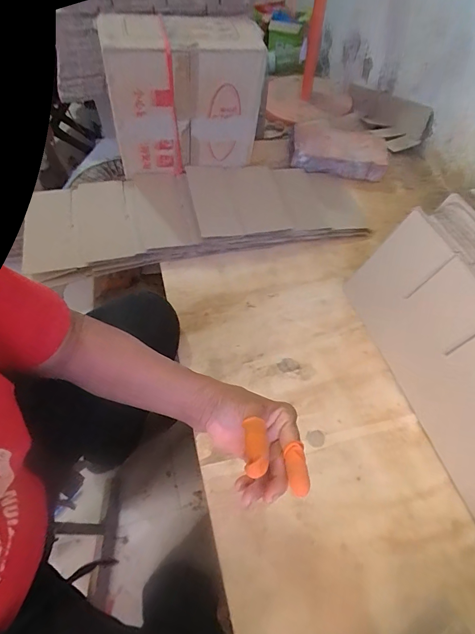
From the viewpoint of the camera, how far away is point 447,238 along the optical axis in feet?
1.73

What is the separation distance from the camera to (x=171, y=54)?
0.57m

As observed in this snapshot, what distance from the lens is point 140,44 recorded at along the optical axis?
0.58m

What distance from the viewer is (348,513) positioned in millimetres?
485

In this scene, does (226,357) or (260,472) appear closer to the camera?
(260,472)

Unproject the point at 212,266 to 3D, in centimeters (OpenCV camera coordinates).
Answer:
(-4.9, -10.0, 70.2)

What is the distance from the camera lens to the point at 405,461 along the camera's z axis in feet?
1.75

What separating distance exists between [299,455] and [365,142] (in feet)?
2.62

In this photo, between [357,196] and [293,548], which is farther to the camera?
[357,196]

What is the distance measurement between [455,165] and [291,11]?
793 mm

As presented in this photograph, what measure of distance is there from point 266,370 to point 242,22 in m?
0.61

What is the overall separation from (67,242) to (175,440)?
49.7 cm

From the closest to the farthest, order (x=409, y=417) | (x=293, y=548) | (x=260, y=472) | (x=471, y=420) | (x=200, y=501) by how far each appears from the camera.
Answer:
(x=260, y=472) → (x=293, y=548) → (x=471, y=420) → (x=409, y=417) → (x=200, y=501)

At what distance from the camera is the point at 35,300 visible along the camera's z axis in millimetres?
352

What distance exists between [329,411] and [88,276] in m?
0.50

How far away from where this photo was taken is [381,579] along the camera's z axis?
1.457 feet

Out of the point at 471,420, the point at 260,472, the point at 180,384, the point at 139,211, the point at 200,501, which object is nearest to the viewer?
the point at 260,472

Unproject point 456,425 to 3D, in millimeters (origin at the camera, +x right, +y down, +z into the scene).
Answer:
(323, 161, 521)

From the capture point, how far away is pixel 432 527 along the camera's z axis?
483 millimetres

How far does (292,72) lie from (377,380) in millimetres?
1159

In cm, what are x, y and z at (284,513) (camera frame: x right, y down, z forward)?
(6.3, 26.5, 47.8)

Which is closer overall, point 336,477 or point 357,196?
point 336,477

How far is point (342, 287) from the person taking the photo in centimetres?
69.4
